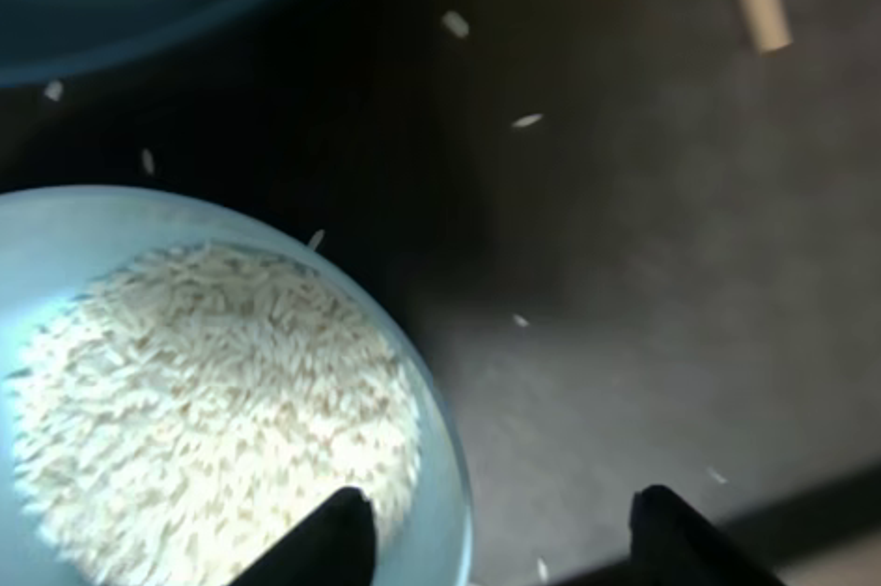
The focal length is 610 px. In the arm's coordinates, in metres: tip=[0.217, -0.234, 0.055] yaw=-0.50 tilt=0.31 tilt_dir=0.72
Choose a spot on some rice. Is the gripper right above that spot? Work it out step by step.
Rice: pixel (213, 396)
Where the gripper would land: (467, 398)
Offset right in the image ≈ -0.058 m
Offset up in the image ≈ 0.005 m
Image right, in the arm's axes = (cos(yaw), sin(yaw)) = (cos(-0.50), sin(-0.50)) = (0.878, -0.479)
Image up, in the arm's axes = (-sin(yaw), cos(yaw)) = (0.479, 0.878)
Move = offset right * image right + offset up * image up = -0.058 * (0.878, -0.479) + 0.005 * (0.479, 0.878) = (-0.049, 0.032) m
Target = tip + move = (0.217, -0.234) + (-0.049, 0.032) = (0.168, -0.202) m
Length of the move = sqrt((-0.049)^2 + 0.032^2) = 0.059 m
Lined up (within 0.02 m)? 0.059 >= 0.02, so no
